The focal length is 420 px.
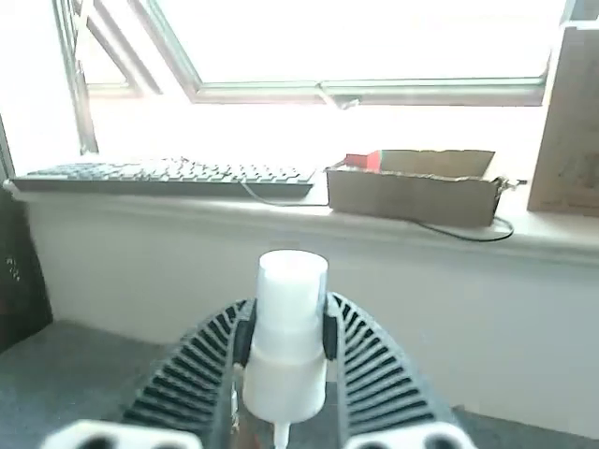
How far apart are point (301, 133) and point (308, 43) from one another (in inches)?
8.70

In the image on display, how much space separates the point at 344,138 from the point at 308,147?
0.322 feet

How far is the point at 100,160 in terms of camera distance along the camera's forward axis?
31.98 inches

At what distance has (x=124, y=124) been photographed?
1.243m

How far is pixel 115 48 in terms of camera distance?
1029 millimetres

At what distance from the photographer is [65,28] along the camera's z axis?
78.0 cm

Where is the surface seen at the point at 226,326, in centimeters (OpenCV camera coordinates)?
(-2.3, 2.8, 11.4)

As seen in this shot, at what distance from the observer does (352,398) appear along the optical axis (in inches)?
3.44

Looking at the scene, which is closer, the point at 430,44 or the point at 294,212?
the point at 294,212

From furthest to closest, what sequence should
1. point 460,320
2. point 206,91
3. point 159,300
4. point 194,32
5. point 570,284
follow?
point 206,91 → point 194,32 → point 159,300 → point 460,320 → point 570,284

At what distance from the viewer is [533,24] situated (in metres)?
0.740

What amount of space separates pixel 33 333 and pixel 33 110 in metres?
0.398

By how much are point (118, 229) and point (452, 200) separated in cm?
50.8

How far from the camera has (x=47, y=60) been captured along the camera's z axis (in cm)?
75.4

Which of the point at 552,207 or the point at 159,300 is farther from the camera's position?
the point at 159,300

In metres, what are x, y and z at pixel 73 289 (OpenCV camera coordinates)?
(-0.425, 0.115, 0.760)

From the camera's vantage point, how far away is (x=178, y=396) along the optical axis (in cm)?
8.5

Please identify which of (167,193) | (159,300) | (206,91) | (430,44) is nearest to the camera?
(167,193)

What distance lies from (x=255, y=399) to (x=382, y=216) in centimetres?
37.5

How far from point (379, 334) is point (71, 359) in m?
0.764

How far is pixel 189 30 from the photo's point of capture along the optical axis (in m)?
0.962

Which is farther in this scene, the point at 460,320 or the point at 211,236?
the point at 211,236

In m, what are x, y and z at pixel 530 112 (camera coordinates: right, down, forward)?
(0.451, -0.231, 0.870)
